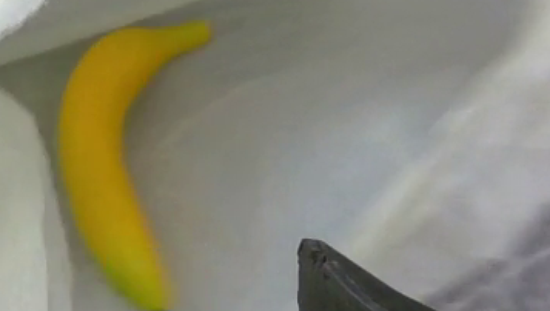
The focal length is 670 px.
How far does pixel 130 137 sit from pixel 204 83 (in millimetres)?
53

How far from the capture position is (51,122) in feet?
1.127

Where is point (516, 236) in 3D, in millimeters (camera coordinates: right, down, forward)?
(135, 46, 409)

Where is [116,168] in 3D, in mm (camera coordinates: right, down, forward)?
(-80, 7, 329)

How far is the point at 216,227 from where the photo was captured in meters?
0.366

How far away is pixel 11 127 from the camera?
0.334 meters

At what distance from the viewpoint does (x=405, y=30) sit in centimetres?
41.9

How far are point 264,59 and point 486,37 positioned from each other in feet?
0.439

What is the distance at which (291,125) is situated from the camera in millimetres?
391

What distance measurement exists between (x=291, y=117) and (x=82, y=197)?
0.433 feet

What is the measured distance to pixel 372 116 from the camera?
15.88 inches

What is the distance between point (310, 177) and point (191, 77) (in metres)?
0.088

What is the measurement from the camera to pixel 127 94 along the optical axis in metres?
0.341

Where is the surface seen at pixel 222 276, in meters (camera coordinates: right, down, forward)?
(-0.029, 0.065, 0.360)

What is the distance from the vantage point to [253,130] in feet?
1.260

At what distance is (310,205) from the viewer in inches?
15.05

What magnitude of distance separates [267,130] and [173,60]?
0.067m
